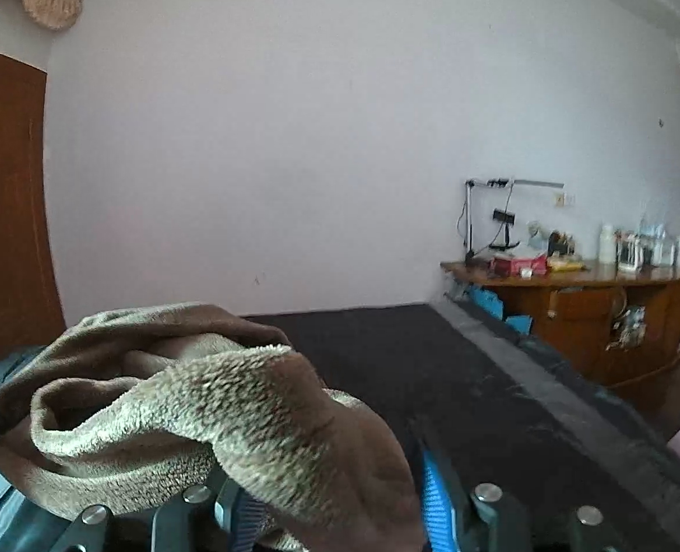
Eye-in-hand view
### Guess how far the spot at pixel <487, 300> is from the lens.
Around 148 centimeters

### How far does the spot at pixel <324, 184> sit from the spot at pixel <601, 279>?
Around 139 centimeters

### How far does the camera sit from the spot at pixel <462, 522>?
Around 6 centimeters

### Any idea how far the spot at pixel <292, 226> is from the spot at pixel <462, 522>?
Around 164 centimeters

### Please give distance of the spot at pixel <565, 445> from the spot at pixel <239, 193>.
Around 161 centimeters

### How much distance separates the camera from the spot at pixel <565, 445>?
Around 23 centimeters

